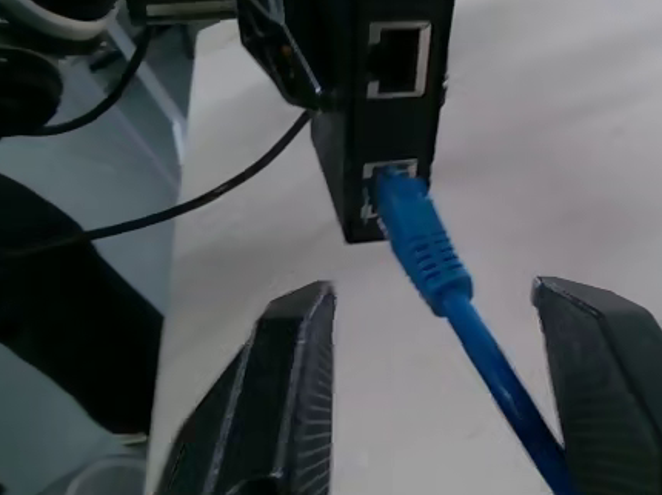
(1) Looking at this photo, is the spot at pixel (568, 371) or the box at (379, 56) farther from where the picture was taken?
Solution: box at (379, 56)
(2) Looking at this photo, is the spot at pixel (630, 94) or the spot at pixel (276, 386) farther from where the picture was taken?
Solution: spot at pixel (630, 94)
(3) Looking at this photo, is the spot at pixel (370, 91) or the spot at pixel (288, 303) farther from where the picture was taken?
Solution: spot at pixel (370, 91)
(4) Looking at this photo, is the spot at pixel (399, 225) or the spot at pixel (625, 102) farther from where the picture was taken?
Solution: spot at pixel (625, 102)
